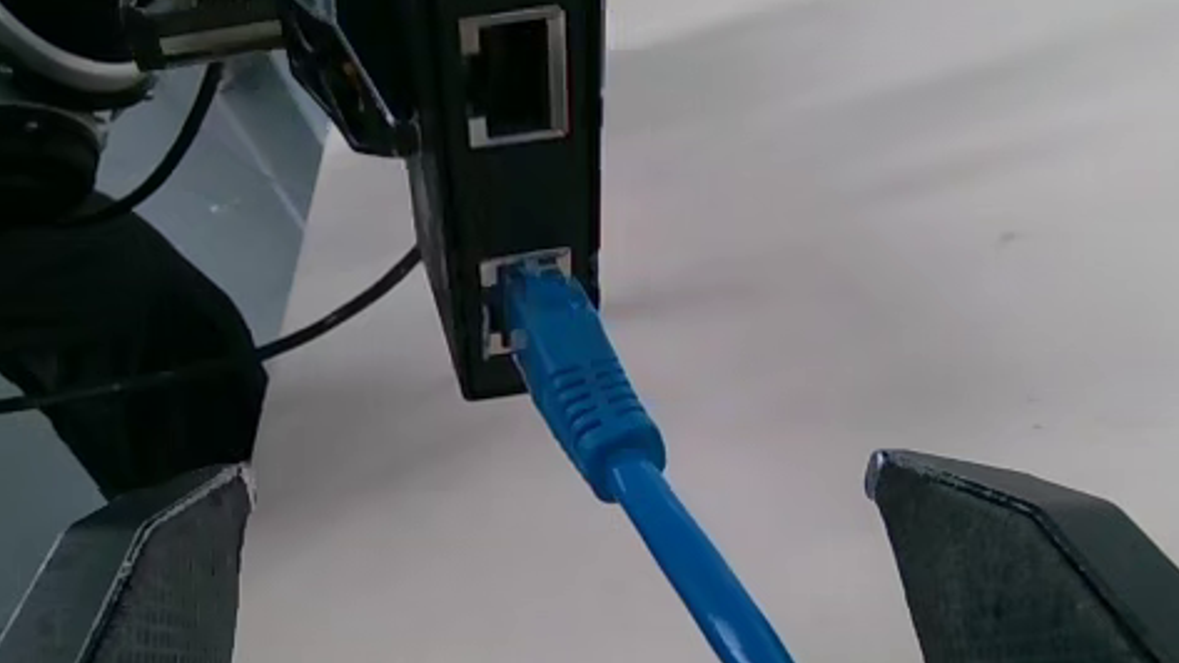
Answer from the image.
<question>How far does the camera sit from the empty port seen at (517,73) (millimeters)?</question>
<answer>118</answer>
